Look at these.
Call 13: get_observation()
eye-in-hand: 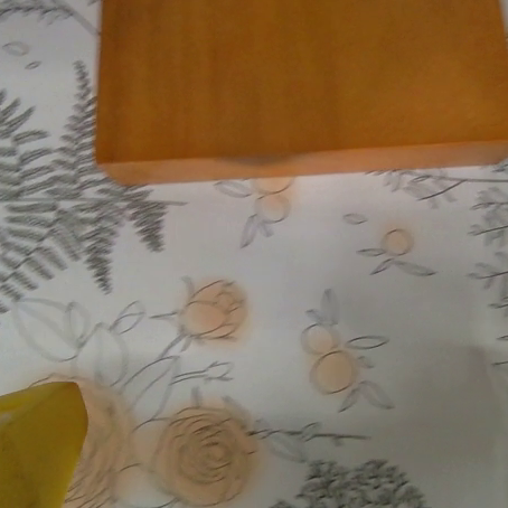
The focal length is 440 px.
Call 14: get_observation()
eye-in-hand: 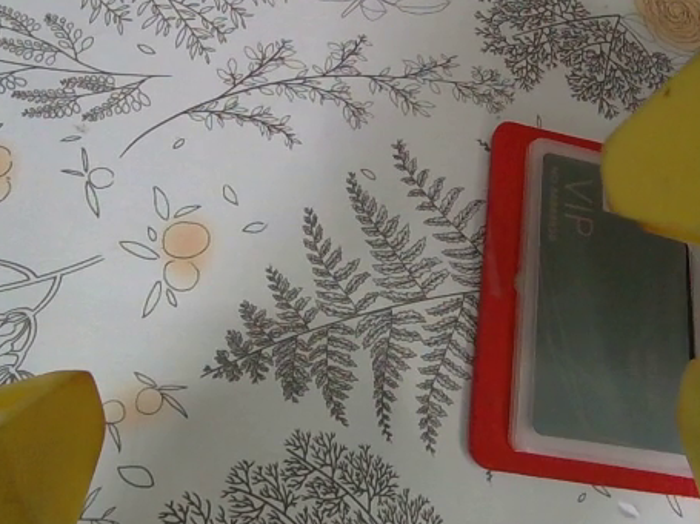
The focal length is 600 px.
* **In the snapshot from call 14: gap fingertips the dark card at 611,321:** 11.1cm
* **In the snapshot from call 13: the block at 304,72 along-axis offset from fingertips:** 6.3cm
